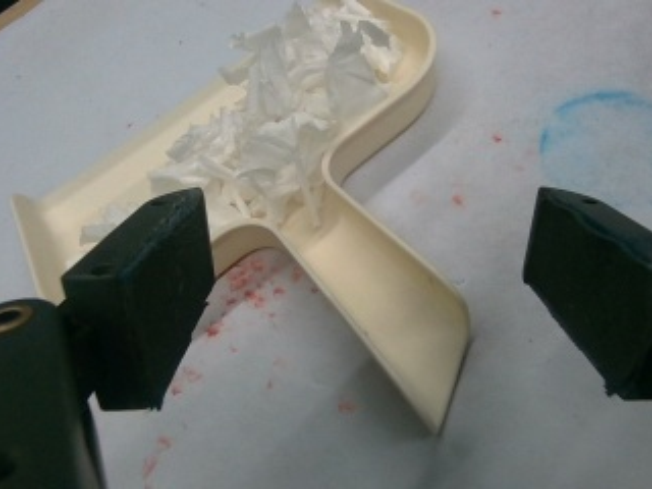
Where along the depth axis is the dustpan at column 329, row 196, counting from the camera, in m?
Somewhere near 0.155 metres.
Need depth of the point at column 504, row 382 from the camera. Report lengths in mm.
Roughly 115 millimetres from the viewpoint.
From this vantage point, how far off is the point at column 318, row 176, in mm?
Looks like 151 millimetres.
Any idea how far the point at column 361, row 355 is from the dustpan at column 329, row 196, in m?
~0.056 metres
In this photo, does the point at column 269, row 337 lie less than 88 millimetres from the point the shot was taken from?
no
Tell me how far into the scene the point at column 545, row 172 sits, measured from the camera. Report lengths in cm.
The depth is 14.2 centimetres.
